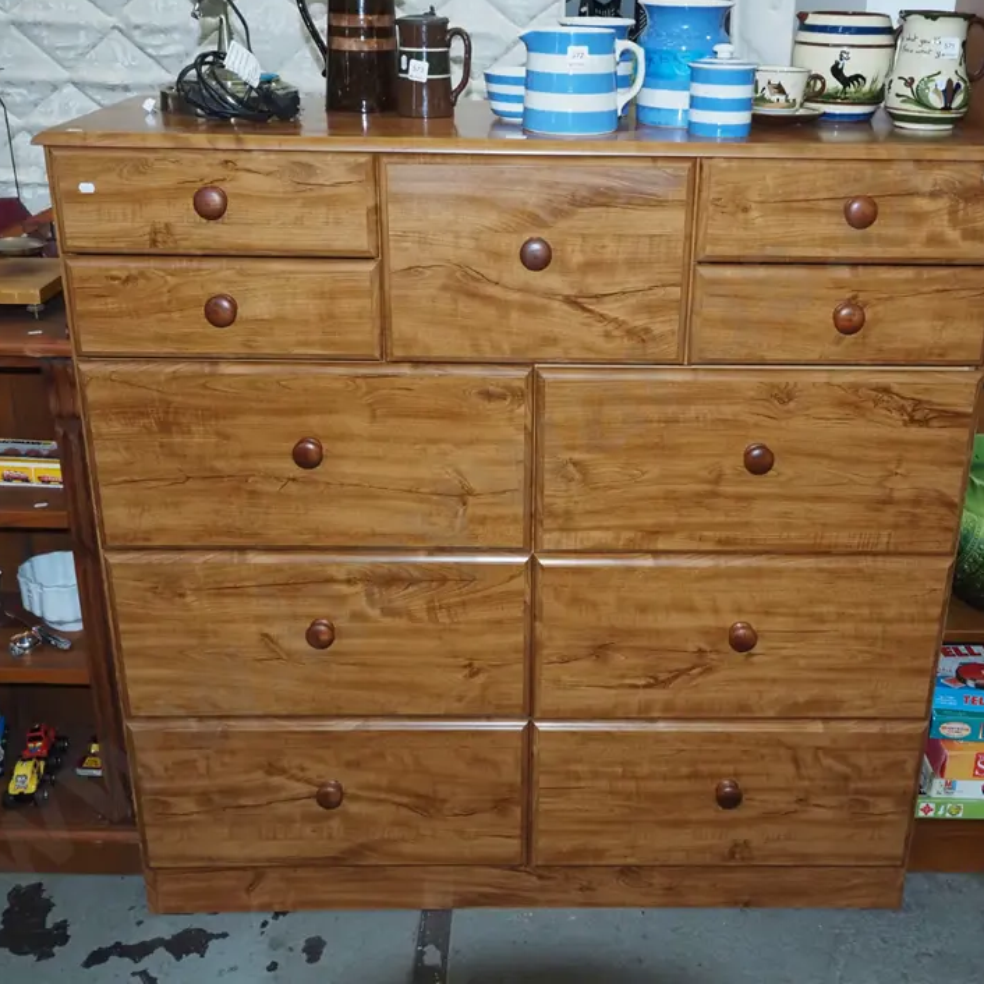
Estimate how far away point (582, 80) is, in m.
1.526
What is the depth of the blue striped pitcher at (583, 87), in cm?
158.6
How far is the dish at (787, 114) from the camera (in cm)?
166.1
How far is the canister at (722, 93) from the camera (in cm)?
155.0
